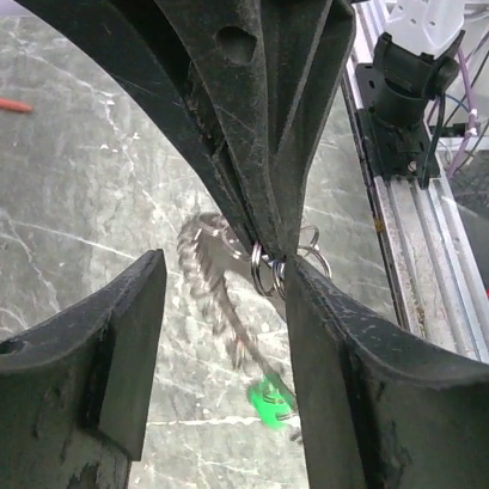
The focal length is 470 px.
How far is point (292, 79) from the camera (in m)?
0.128
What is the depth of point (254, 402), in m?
0.424
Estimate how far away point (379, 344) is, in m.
0.079
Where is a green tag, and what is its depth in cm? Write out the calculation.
Position in the image: (266, 398)
Opposite edges: (253, 384), (285, 425)
Size in the image = √((285 − 253)² + (425 − 384)²) = 52 px
Real size ≈ 4.5 cm
Distance = focal length × real size ÷ size in the image = 470 × 4.5 ÷ 52 = 40.7 cm
